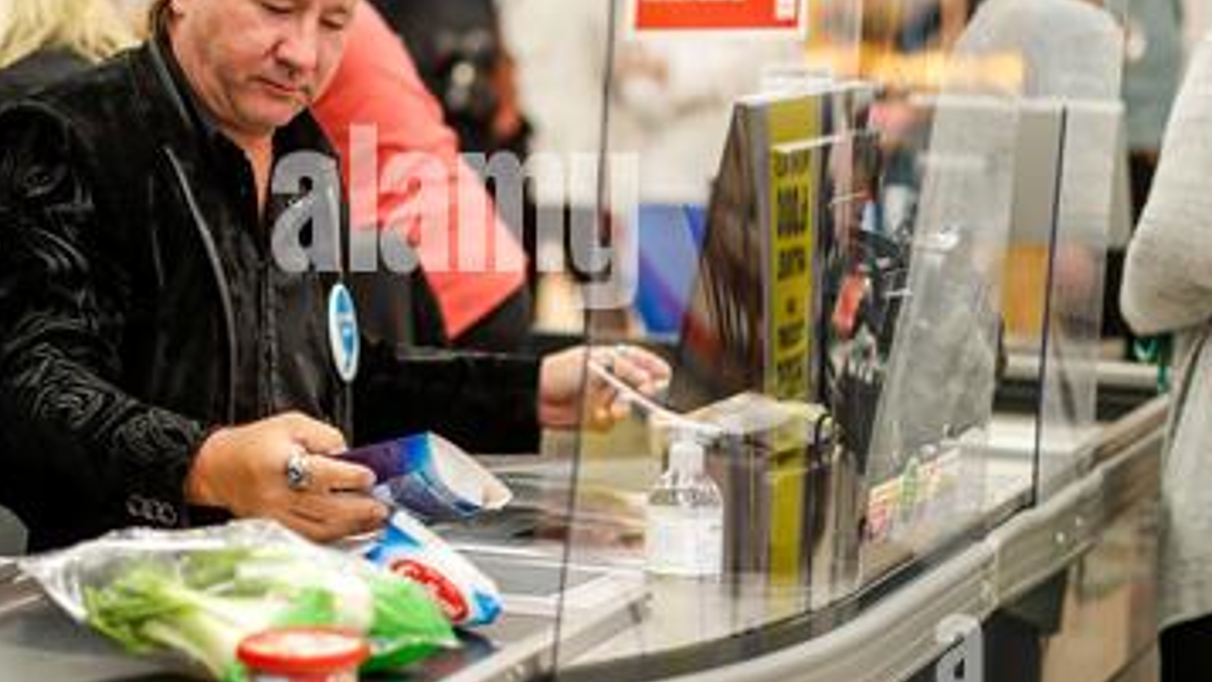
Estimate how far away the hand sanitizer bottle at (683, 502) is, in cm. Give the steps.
Edges: (683, 429), (683, 577)
Physical span ≈ 15.5 cm
Span in pixels = 577 - 429 = 148 px
Focal length ≈ 2640 px
Distance from the camera = focal length * physical span / span in pixels = 2640 * 15.5 / 148 = 276.5 cm
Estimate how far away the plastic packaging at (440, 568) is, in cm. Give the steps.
Edges: (380, 529), (498, 618)
Physical span ≈ 14.1 cm
Span in pixels = sqrt((498 - 380)^2 + (618 - 529)^2) = 148 px
Distance from the camera = focal length * physical span / span in pixels = 2640 * 14.1 / 148 = 251.5 cm
